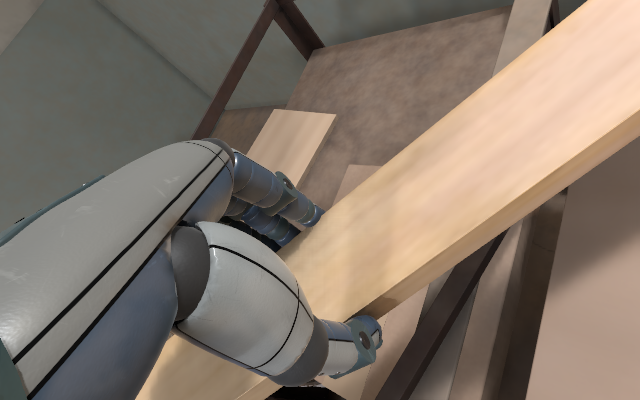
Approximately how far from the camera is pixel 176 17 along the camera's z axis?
63.74 inches

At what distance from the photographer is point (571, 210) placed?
23.3 cm

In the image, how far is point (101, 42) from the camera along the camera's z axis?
177.0 centimetres

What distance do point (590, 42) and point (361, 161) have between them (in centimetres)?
46.1

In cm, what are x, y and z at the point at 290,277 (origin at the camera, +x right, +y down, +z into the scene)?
(-0.8, 2.1, 9.6)

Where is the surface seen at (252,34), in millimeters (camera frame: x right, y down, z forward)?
(-139, -340, 729)

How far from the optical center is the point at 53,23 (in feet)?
5.318

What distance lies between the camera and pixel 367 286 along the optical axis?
0.511ft

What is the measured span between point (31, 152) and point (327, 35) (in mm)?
1424

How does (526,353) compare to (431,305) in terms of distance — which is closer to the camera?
(431,305)

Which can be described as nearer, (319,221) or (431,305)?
(319,221)

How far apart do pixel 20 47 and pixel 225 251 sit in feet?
6.756

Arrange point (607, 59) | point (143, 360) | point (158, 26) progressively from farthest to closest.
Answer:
point (158, 26), point (607, 59), point (143, 360)

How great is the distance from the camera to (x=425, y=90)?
0.601 meters

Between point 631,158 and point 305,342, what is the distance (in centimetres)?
25.0

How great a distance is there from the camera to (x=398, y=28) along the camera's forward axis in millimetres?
1199

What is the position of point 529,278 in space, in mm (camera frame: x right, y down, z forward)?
(543, 204, 920)

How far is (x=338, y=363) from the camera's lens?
0.117 metres

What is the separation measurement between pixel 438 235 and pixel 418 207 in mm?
17

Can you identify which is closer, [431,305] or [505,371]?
[431,305]

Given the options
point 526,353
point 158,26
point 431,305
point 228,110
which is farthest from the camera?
point 228,110

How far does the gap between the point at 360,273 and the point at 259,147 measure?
658 mm

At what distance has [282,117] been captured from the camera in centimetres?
78.7
